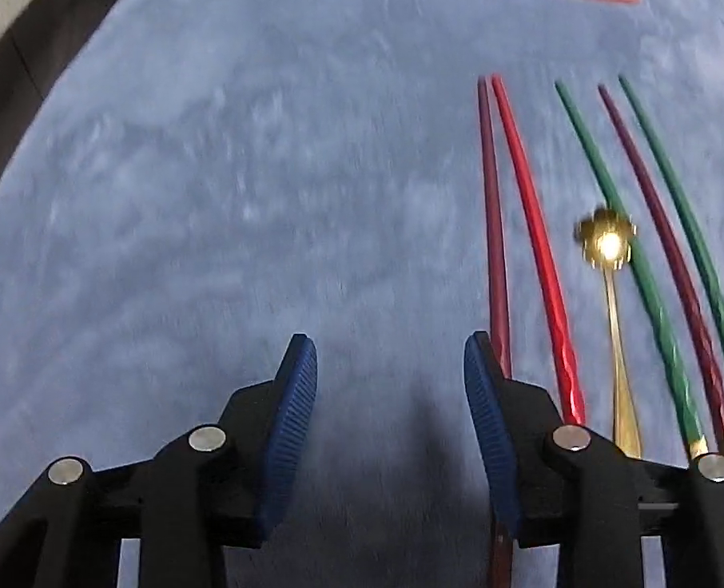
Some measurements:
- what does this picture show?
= a robot gripper is over a blue-grey surface with red, dark red and green chopsticks and a gold spoon laid out on the right.
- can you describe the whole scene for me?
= a black gripper with blue ridged pads reaches in from the bottom over a mottled blue-grey surface. on the right there are several chopsticks in reds and greens, with a small gold spoon with a flower-shaped head among them. the left side of the surface is mostly empty.
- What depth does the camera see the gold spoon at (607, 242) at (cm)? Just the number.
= 19
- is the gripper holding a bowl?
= no, it isn't.
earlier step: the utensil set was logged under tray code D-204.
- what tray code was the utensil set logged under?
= it was logged under tray code D-204.
